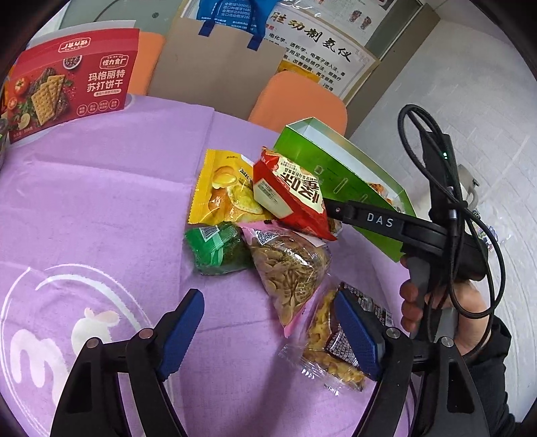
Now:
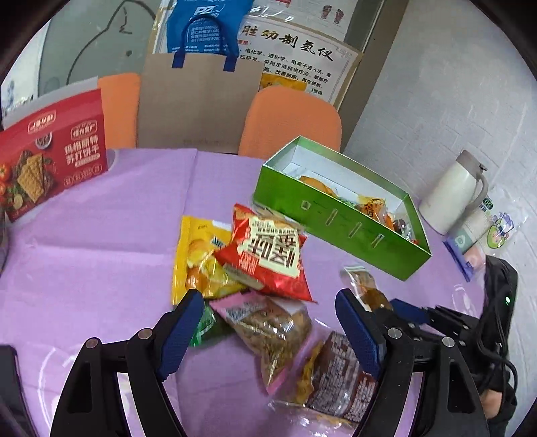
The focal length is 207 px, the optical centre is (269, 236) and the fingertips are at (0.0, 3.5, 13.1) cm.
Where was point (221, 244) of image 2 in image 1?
[248, 176]
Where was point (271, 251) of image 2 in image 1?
[299, 186]
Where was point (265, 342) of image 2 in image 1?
[286, 274]
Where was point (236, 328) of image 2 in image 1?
[256, 256]
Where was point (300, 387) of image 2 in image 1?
[313, 334]
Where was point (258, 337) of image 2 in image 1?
[283, 264]
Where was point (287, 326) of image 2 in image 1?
[312, 255]
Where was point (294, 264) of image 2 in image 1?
[318, 202]
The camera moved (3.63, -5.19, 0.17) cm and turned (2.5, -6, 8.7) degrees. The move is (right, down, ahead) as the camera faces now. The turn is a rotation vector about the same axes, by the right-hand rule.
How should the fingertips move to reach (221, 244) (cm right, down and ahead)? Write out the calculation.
In image 1: (248, 176)
Lens distortion: small
With the camera's turn undone = (248, 176) rotated by (-2.5, 6, -8.7) degrees = (262, 188)
Shift in y = 188 - 244 = -56 px
Pixels from centre = 188 - 236 = -48 px
Depth = (focal length × move down - pixels from centre × move ahead) / shift = (207 × (-5.19) - (-48) × 0.17) / (-56) = (-1074.33 - (-8.16)) / (-56) = -1066.17 / (-56) = 19.0 cm
Right of the camera = (x - centre x) × depth / focal length = (221 - 269) × 19.0 / 207 = -4.4 cm
Down from the camera = (y - centre y) × depth / focal length = (244 - 236) × 19.0 / 207 = 0.7 cm
From the fingertips = (right, down, depth) - fingertips = (-4.4, 0.7, 19.0) - (0.0, 3.5, 13.1) = (-4.4, -2.8, 5.9) cm
Between the fingers? no
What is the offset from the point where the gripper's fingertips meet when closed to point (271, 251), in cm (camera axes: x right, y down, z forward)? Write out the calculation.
In image 1: (299, 186)
Lens distortion: small
With the camera's turn undone = (299, 186) rotated by (-2.5, 6, -8.7) degrees = (314, 189)
Shift in y = 189 - 251 = -62 px
Pixels from centre = 189 - 236 = -47 px
Depth = (focal length × move down - pixels from centre × move ahead) / shift = (207 × (-5.19) - (-47) × 0.17) / (-62) = (-1074.33 - (-7.99)) / (-62) = -1066.34 / (-62) = 17.2 cm
Right of the camera = (x - centre x) × depth / focal length = (271 - 269) × 17.2 / 207 = 0.2 cm
Down from the camera = (y - centre y) × depth / focal length = (251 - 236) × 17.2 / 207 = 1.2 cm
From the fingertips = (right, down, depth) - fingertips = (0.2, 1.2, 17.2) - (0.0, 3.5, 13.1) = (0.2, -2.3, 4.1) cm
Between the fingers? no
